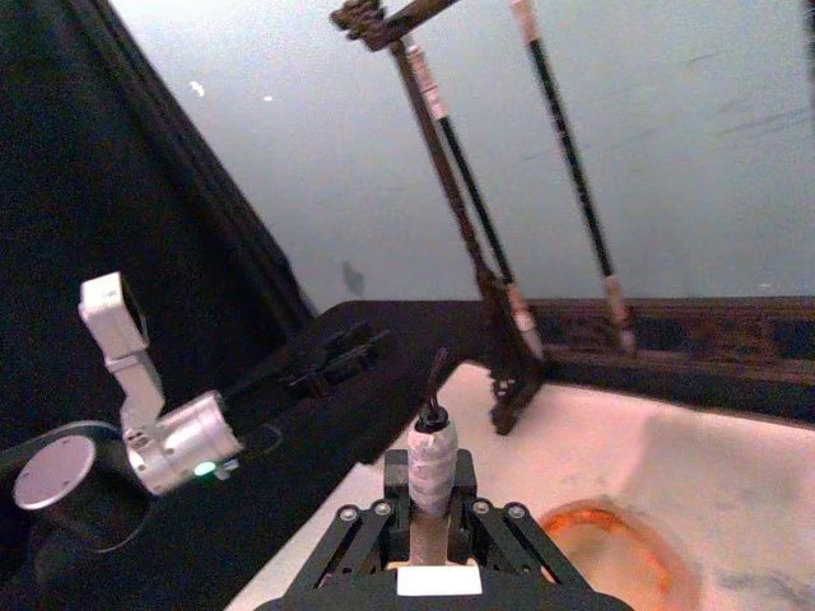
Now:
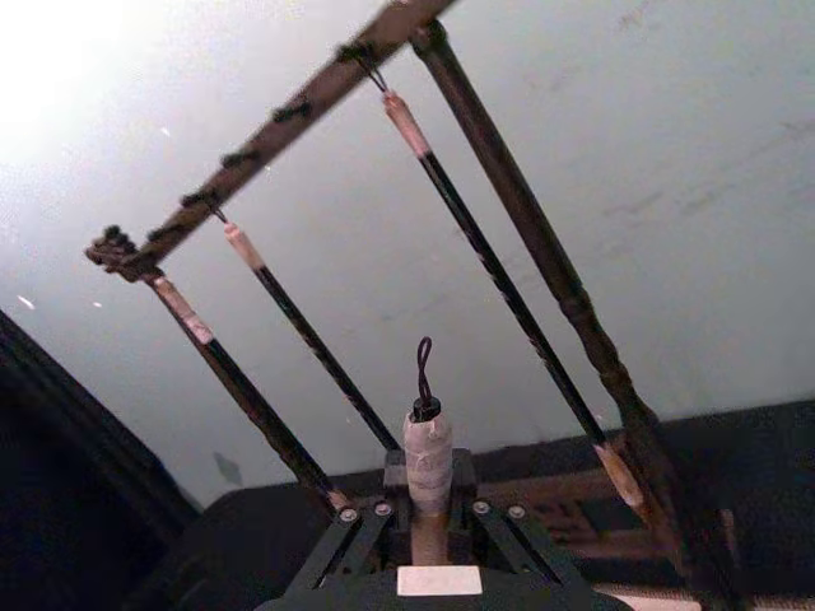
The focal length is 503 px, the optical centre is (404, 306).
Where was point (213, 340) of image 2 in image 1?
[445, 117]
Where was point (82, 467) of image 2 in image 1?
[227, 252]
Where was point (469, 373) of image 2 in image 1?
[639, 219]
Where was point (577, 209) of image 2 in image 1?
out of view
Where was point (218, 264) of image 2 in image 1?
hidden
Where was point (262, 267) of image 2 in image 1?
[537, 39]
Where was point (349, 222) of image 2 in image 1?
[567, 35]
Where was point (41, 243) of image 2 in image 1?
[225, 26]
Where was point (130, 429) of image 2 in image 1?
[268, 228]
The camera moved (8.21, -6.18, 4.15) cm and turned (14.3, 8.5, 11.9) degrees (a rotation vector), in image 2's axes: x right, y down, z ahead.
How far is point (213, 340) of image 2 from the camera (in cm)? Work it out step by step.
Same point in image 1: (445, 117)
Lens distortion: small
With the camera's turn undone = (445, 117) rotated by (-14.3, -8.5, -11.9) degrees = (345, 253)
Shift in x = 345 - 213 = 132 px
Pixels from centre = 345 - 404 = -59 px
Depth = (focal length × move right - pixels from centre × move ahead) / shift = (503 × 8.21 - (-59) × 4.15) / 132 = (4129.63 - (-244.85)) / 132 = 4374.48 / 132 = 33.1 cm
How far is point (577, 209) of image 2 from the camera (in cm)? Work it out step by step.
Same point in image 1: out of view, so can't triangulate
Depth by eye ≈ 35.6 cm
